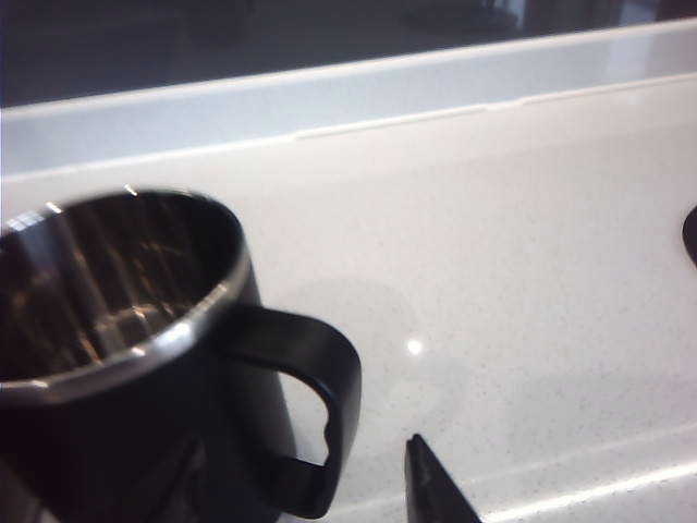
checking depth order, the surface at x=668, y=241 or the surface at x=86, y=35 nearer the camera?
surface at x=668, y=241
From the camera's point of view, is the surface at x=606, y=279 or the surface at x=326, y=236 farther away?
surface at x=326, y=236
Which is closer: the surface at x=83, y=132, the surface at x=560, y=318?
surface at x=560, y=318
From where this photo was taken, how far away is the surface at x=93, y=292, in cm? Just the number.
17.0
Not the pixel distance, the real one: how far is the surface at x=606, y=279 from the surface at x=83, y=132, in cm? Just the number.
42.8
